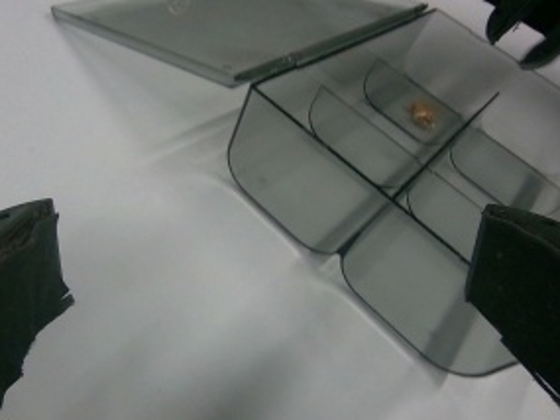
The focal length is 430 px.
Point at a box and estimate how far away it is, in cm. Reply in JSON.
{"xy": [299, 179], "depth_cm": 15.3}
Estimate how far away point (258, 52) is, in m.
0.251
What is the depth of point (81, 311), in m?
0.129
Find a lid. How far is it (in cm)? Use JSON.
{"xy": [250, 18], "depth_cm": 27.6}
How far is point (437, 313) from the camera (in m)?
0.138
